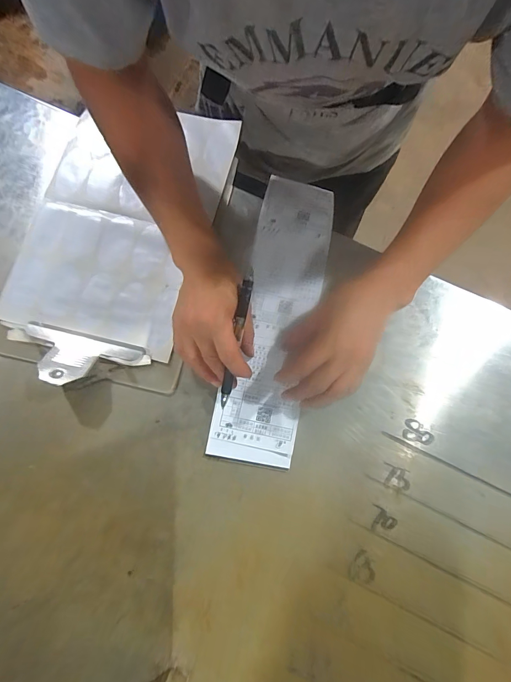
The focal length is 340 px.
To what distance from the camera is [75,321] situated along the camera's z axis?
420 mm

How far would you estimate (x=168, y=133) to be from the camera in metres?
0.36

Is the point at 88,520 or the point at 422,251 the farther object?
the point at 88,520

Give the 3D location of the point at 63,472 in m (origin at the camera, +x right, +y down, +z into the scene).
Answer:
(-0.214, 0.147, 0.394)

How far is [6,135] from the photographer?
0.47 m

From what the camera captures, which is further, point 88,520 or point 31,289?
point 31,289

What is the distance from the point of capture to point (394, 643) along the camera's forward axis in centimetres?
33.9

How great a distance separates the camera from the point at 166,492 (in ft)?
1.26

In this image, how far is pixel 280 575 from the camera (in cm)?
35.8

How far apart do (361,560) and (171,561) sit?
0.654ft

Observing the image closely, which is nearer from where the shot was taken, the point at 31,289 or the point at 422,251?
the point at 422,251

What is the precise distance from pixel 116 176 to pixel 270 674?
0.59 metres

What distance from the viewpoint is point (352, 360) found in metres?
0.33

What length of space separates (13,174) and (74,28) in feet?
0.81

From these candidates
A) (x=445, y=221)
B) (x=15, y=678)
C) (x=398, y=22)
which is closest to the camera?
(x=398, y=22)

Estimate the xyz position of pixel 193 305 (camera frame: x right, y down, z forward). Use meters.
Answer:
(-0.060, -0.035, 0.339)

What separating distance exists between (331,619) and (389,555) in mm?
87

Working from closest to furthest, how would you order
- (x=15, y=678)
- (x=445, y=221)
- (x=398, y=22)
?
(x=398, y=22), (x=445, y=221), (x=15, y=678)

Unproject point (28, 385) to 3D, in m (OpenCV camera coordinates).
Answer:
(-0.258, 0.050, 0.402)

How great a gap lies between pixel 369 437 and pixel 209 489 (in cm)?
18.5

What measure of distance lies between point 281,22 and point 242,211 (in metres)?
0.20

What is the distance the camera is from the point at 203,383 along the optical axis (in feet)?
1.30

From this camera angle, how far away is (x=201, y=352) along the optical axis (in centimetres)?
35.9
